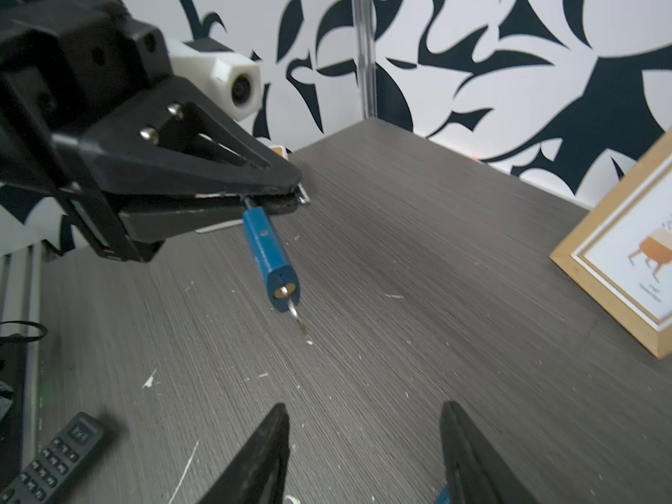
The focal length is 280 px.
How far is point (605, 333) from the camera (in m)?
0.31
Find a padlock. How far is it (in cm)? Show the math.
Location: (269, 253)
Opposite edges: (255, 262), (284, 250)
Size in pixels = √((284 - 255)² + (262 - 250)²) = 31 px
True size ≈ 1.2 cm
Depth = focal length · true size / size in pixels = 280 · 1.2 / 31 = 10.8 cm
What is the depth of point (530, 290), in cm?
35.2
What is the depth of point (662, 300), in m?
0.28
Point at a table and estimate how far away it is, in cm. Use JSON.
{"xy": [417, 261], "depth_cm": 39.7}
